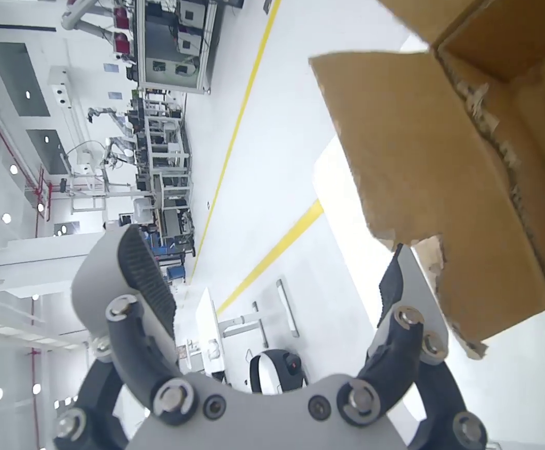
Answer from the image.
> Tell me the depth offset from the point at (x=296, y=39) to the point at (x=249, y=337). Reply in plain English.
The point at (x=249, y=337) sits deeper in the scene than the point at (x=296, y=39), by 1.21 m.
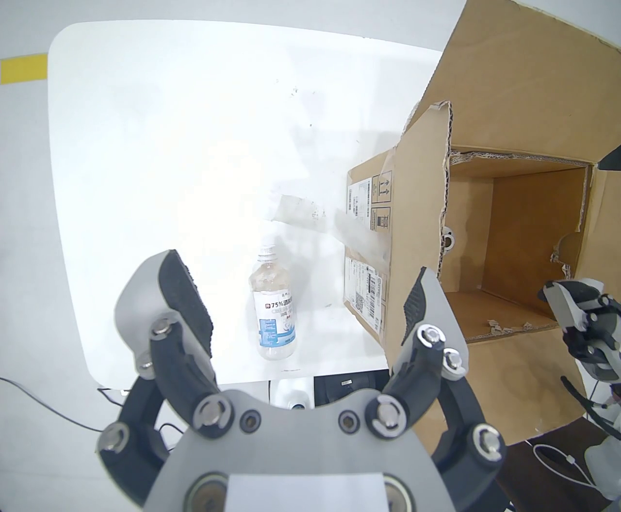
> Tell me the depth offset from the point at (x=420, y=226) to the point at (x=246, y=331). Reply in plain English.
The point at (x=246, y=331) sits deeper in the scene than the point at (x=420, y=226), by 0.25 m.
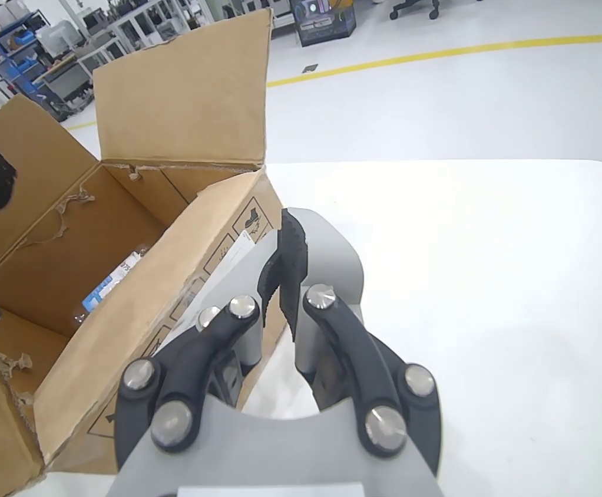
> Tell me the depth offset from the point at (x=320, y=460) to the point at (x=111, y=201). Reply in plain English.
The point at (x=111, y=201) sits deeper in the scene than the point at (x=320, y=460), by 0.34 m.
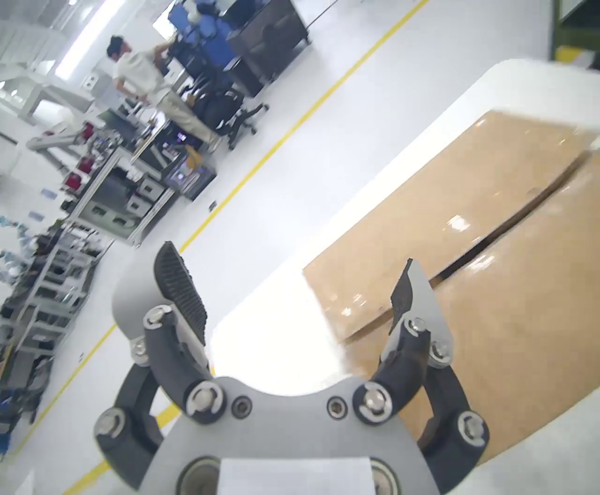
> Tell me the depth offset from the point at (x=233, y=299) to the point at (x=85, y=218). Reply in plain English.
The point at (x=85, y=218) sits deeper in the scene than the point at (x=233, y=299), by 1.10 m.
